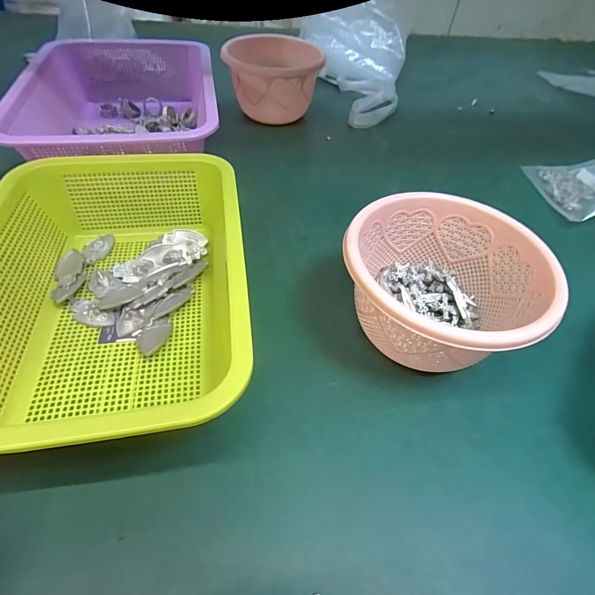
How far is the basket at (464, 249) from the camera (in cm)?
28.2
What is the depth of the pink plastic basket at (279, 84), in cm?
55.0
